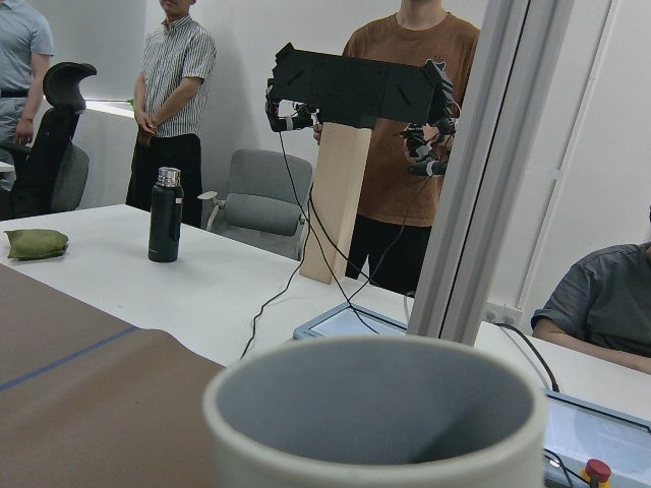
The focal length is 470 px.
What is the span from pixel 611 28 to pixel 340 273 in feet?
5.35

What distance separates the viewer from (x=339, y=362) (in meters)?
0.16

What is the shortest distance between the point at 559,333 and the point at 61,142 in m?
2.08

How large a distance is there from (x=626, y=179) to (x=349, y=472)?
2323mm

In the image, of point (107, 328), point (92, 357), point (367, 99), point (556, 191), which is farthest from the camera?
point (556, 191)

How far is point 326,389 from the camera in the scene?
15.8cm

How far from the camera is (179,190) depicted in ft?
3.69

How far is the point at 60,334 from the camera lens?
60.3cm

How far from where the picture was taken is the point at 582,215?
6.876 ft

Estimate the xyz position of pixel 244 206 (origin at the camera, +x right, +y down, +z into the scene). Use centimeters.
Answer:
(-43.1, -18.7, 246.6)

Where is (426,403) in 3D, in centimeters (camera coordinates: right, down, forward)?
(3.3, 5.3, 15.5)

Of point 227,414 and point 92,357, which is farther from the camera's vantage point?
point 92,357

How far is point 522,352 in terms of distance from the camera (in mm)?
1006

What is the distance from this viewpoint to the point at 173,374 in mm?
559

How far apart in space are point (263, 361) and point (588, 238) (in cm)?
229.5

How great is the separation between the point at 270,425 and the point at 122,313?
0.83m

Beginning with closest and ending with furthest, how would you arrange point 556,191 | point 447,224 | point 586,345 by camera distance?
point 447,224
point 586,345
point 556,191

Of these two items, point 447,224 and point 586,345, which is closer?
point 447,224

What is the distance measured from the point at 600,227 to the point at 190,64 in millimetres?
2038

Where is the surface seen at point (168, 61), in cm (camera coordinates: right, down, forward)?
(-77.8, -89.0, 231.0)

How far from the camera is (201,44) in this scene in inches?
89.87

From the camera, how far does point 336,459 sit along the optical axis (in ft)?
0.52
